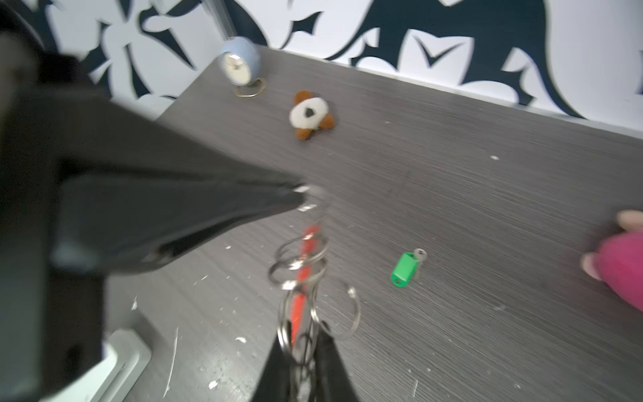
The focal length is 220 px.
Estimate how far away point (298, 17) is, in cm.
53.4
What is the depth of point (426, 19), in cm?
39.7
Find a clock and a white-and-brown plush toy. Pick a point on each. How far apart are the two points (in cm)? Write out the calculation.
Clock: at (239, 60), depth ≈ 48.2 cm
White-and-brown plush toy: at (311, 116), depth ≈ 43.4 cm
Offset in the image plane ≈ 20.0 cm
Depth offset = 48.2 - 43.4 = 4.8 cm
Distance = √(offset in the image plane² + depth offset²) = √(20.0² + 4.8²) = 20.6 cm
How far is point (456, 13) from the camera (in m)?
0.369
